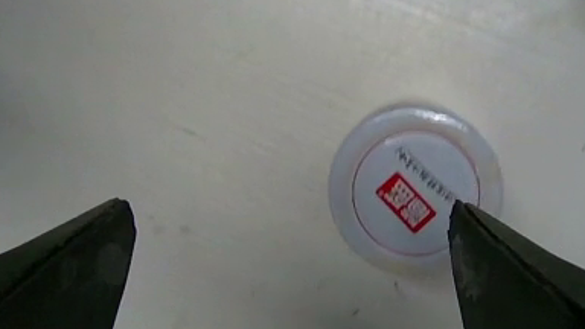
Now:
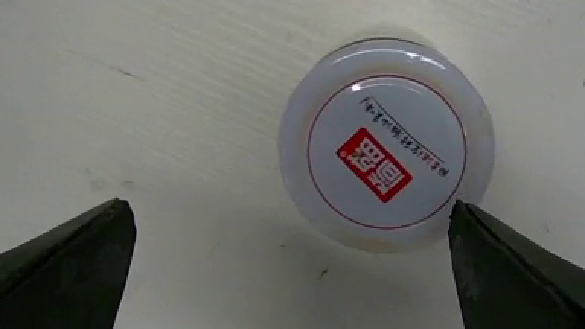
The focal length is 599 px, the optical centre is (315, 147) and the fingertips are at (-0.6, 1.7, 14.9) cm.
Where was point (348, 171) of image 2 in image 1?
[385, 207]
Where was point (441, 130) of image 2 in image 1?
[459, 175]
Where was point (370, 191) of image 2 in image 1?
[403, 224]
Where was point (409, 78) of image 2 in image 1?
[433, 133]
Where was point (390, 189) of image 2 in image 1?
[419, 222]
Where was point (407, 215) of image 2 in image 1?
[432, 244]
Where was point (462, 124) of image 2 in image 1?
[476, 171]
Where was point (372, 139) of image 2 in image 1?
[404, 181]
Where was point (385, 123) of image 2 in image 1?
[414, 169]
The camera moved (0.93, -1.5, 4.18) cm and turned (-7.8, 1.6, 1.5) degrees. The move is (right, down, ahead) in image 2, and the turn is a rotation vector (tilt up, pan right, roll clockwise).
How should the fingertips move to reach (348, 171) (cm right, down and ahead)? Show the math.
In image 1: (385, 207)
Lens distortion: small
Corrected for the turn = (385, 207) rotated by (7.8, -1.6, -1.5) degrees = (368, 124)
Disparity in y = 124 − 171 = -47 px
Pixels from centre = 124 − 147 = -23 px
Depth = (focal length × move down − pixels from centre × move ahead) ÷ disparity = (599 × (-1.5) − (-23) × 4.18) ÷ (-47) = (-898.5 − (-96.14)) ÷ (-47) = -802.36 ÷ (-47) = 17.1 cm
Right of the camera = (x − centre x) × depth ÷ focal length = (348 − 315) × 17.1 ÷ 599 = 0.9 cm
Down from the camera = (y − centre y) × depth ÷ focal length = (171 − 147) × 17.1 ÷ 599 = 0.7 cm
Offset = (right, down, depth) − fingertips = (0.9, 0.7, 17.1) − (-0.6, 1.7, 14.9) = (1.5, -1.0, 2.2) cm
Would closing now pinch that exact spot? no
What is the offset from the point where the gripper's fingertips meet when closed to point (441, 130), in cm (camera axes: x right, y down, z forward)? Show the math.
In image 1: (459, 175)
Lens distortion: small
Corrected for the turn = (459, 175) rotated by (7.8, -1.6, -1.5) degrees = (441, 90)
Disparity in y = 90 − 130 = -40 px
Pixels from centre = 90 − 147 = -57 px
Depth = (focal length × move down − pixels from centre × move ahead) ÷ disparity = (599 × (-1.5) − (-57) × 4.18) ÷ (-40) = (-898.5 − (-238.26)) ÷ (-40) = -660.24 ÷ (-40) = 16.5 cm
Right of the camera = (x − centre x) × depth ÷ focal length = (441 − 315) × 16.5 ÷ 599 = 3.5 cm
Down from the camera = (y − centre y) × depth ÷ focal length = (130 − 147) × 16.5 ÷ 599 = -0.5 cm
Offset = (right, down, depth) − fingertips = (3.5, -0.5, 16.5) − (-0.6, 1.7, 14.9) = (4.1, -2.2, 1.6) cm
Would closing now pinch that exact spot? no
